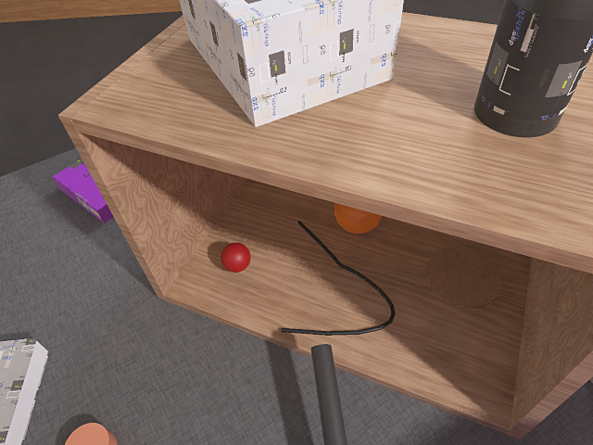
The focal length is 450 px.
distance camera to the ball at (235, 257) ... 571 millimeters
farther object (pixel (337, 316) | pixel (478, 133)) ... Pixel (337, 316)
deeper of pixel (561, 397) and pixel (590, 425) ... Pixel (590, 425)
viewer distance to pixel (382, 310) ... 551 millimeters
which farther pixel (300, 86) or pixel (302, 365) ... Pixel (302, 365)
